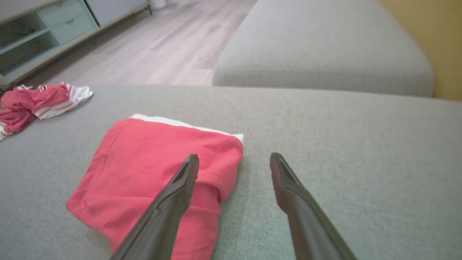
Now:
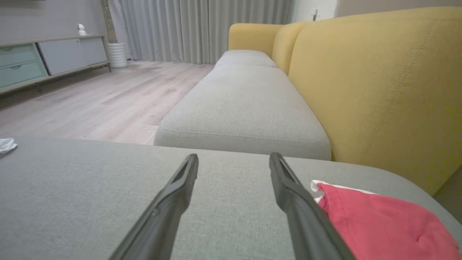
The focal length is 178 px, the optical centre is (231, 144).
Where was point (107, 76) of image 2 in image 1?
[149, 20]
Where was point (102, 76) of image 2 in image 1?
[145, 20]
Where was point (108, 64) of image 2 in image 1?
[148, 7]
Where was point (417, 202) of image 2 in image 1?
out of view
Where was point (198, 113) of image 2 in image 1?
[260, 46]
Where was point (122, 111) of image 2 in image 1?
[171, 56]
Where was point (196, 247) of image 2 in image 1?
hidden
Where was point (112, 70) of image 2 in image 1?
[153, 13]
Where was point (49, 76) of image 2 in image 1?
[99, 27]
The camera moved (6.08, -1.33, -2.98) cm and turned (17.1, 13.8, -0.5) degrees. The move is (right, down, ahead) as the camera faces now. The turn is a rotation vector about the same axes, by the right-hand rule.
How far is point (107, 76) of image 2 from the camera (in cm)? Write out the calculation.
In image 1: (149, 20)
Lens distortion: small
Corrected for the turn = (149, 20) rotated by (-17.1, -13.8, 0.5) degrees = (109, 75)
Shift in x = 109 - 107 = 2 px, too small to triangulate
Estimated depth ≈ 240.1 cm
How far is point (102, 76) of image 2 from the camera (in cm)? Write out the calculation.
In image 1: (145, 20)
Lens distortion: small
Corrected for the turn = (145, 20) rotated by (-17.1, -13.8, 0.5) degrees = (104, 75)
Shift in x = 104 - 102 = 2 px, too small to triangulate
Estimated depth ≈ 242.6 cm
